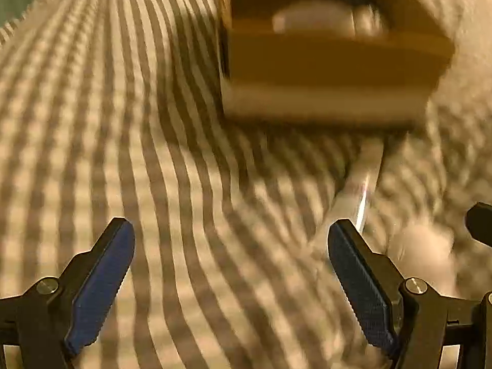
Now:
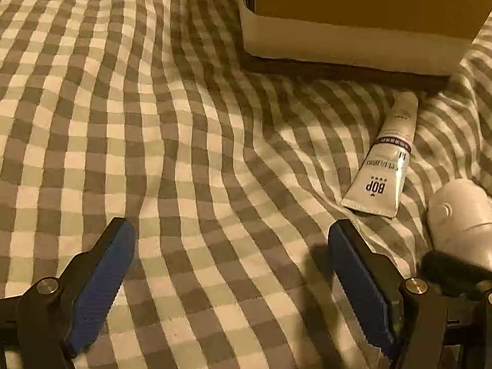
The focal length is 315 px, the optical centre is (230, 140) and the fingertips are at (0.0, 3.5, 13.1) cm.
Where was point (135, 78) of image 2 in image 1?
[127, 146]
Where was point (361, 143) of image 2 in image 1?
[326, 195]
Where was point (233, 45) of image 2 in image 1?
[213, 105]
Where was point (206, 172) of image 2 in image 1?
[190, 225]
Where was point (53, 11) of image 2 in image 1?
[51, 81]
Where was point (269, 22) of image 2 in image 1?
[244, 90]
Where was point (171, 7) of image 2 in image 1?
[157, 72]
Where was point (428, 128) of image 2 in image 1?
[390, 176]
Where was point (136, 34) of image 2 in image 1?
[126, 105]
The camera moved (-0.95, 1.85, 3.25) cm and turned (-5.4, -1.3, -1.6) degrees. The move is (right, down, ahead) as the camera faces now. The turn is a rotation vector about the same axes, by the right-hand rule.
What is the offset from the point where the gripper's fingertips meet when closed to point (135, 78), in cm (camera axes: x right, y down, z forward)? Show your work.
Same point in image 1: (127, 146)
Lens distortion: small
Corrected for the turn = (127, 146) rotated by (5.4, 1.3, 1.6) degrees = (135, 114)
Disparity in y = 114 - 78 = 36 px
Pixels from centre = 114 - 140 = -26 px
Depth = (focal length * move down - pixels from centre * move ahead) / disparity = (315 * 1.85 - (-26) * 3.25) / 36 = (582.75 - (-84.5)) / 36 = 667.25 / 36 = 18.5 cm
Right of the camera ≈ -5.9 cm
Down from the camera ≈ -3.9 cm
Offset = (right, down, depth) - fingertips = (-5.9, -3.9, 18.5) - (0.0, 3.5, 13.1) = (-5.9, -7.4, 5.4) cm
Is that point where the fingertips would close? no
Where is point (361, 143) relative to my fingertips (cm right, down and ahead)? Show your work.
Same point in image 1: (326, 195)
Lens distortion: too large to triangulate
Depth by eye ≈ 19.4 cm
Right of the camera ≈ 8.6 cm
Down from the camera ≈ 0.2 cm
Offset = (right, down, depth) - fingertips = (8.6, 0.2, 19.4) - (0.0, 3.5, 13.1) = (8.6, -3.3, 6.3) cm
Is that point where the fingertips would close? no
